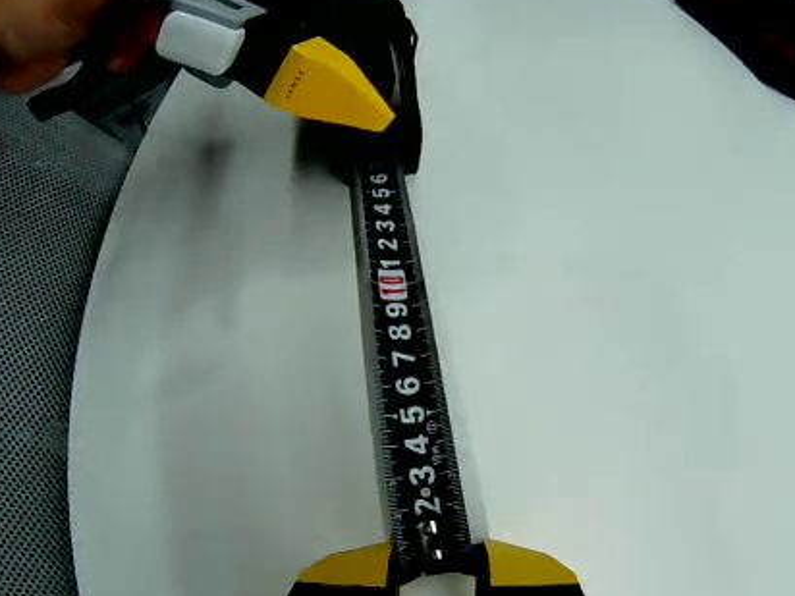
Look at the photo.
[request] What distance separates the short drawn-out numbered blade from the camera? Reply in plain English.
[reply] The camera sees the short drawn-out numbered blade at a depth of 115 millimeters.
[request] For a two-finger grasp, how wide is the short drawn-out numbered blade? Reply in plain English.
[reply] To grasp the short drawn-out numbered blade, the gripper must open about 22 millimeters.
